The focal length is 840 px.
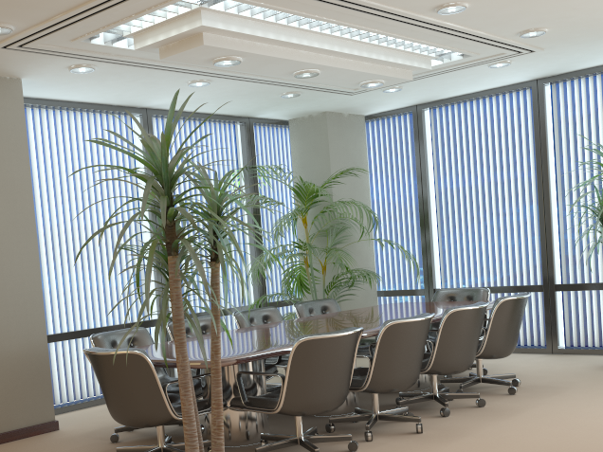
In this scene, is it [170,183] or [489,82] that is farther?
[489,82]

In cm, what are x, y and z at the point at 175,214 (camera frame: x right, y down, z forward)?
(-49, -4, 326)

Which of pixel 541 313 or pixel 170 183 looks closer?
pixel 170 183

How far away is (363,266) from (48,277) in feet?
13.9

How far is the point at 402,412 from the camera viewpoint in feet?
21.0

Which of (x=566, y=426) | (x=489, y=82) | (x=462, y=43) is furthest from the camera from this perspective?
(x=489, y=82)

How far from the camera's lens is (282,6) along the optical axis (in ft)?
19.2

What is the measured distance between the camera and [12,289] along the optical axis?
684cm

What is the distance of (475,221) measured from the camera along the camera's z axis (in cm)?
1022

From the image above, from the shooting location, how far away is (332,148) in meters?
10.4

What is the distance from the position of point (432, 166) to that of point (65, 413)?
5420 mm

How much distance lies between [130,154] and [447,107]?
7773 mm

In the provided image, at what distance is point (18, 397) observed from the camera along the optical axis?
6772 mm

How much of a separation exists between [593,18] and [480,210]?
3435 millimetres

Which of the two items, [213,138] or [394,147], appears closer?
[213,138]

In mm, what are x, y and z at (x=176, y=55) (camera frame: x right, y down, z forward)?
(-901, -1219, 6116)

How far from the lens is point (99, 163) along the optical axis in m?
8.65

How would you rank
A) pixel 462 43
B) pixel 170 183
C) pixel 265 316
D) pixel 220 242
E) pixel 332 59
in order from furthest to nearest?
1. pixel 265 316
2. pixel 462 43
3. pixel 332 59
4. pixel 220 242
5. pixel 170 183

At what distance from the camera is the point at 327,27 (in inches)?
259

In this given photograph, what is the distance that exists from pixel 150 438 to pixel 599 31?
5.13 metres

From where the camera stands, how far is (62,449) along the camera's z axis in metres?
6.23

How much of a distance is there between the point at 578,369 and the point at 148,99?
16.6 ft

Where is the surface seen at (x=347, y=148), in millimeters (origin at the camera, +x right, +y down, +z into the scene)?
(561, -954, 10662)
